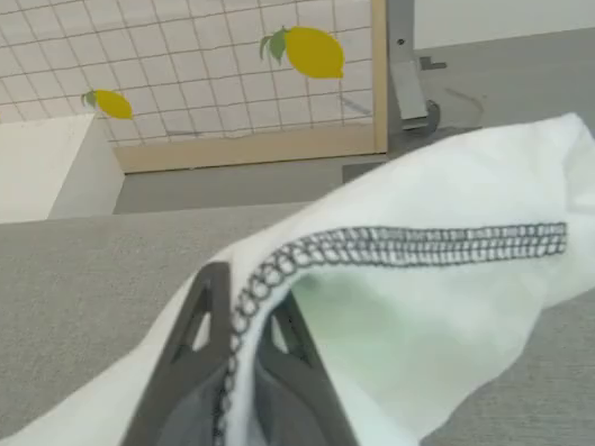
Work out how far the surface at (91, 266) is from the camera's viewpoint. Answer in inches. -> 14.2 in.
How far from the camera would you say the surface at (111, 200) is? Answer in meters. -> 0.944 m.
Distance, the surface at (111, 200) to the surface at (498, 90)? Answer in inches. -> 27.6 in.
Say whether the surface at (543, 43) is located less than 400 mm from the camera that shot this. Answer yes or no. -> No.
